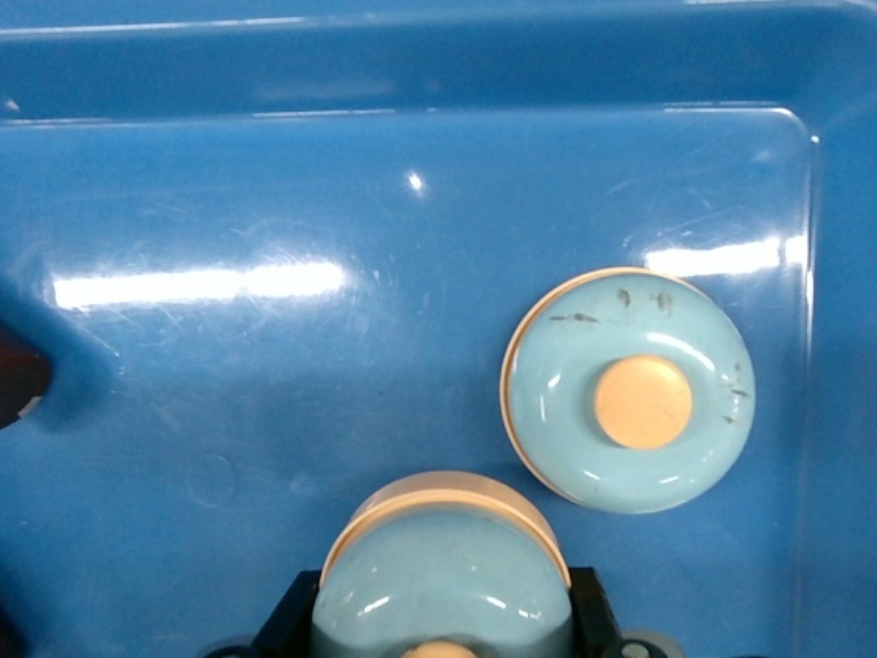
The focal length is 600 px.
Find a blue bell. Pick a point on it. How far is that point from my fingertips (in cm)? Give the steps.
Where the fingertips would meet: pixel (446, 593), depth ≈ 16.4 cm
Blue bell: pixel (440, 598), depth ≈ 11.5 cm
Ahead = object depth - fingertip depth = 11.5 - 16.4 = -4.9 cm
Right of the fingertips ≈ 0.2 cm
Down from the fingertips ≈ -1.7 cm
Straight-line distance = √(ahead² + right² + down²) = √((-4.9)² + 0.2² + (-1.7)²) = 5.2 cm
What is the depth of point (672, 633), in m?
0.171
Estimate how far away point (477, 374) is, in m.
0.172
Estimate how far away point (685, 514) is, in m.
0.168
